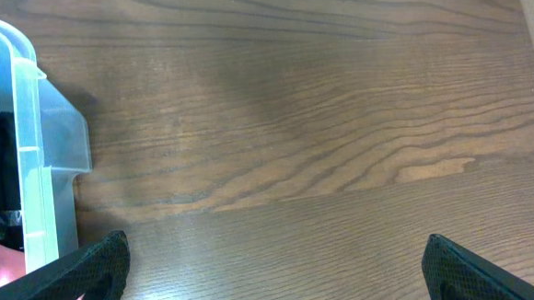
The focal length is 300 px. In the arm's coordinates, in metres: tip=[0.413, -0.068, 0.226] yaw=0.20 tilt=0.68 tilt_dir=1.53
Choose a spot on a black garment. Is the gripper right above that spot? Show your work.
Black garment: at (3, 233)
Spot straight below the gripper: (234, 229)
Error right in the image: about -0.210 m
Error up in the image: about -0.004 m
Image right, in the arm's axes = (cos(yaw), sin(yaw)) = (cos(0.20), sin(0.20)) = (0.980, 0.199)
Image up, in the arm's axes = (-sin(yaw), cos(yaw)) = (-0.199, 0.980)
Move = error right * image right + error up * image up = -0.210 * (0.980, 0.199) + (-0.004) * (-0.199, 0.980) = (-0.205, -0.046) m
Target = tip + move = (0.413, -0.068) + (-0.205, -0.046) = (0.208, -0.114) m
Length of the move = sqrt((-0.205)^2 + (-0.046)^2) = 0.210 m
Lined up (within 0.02 m)? 0.210 >= 0.02, so no
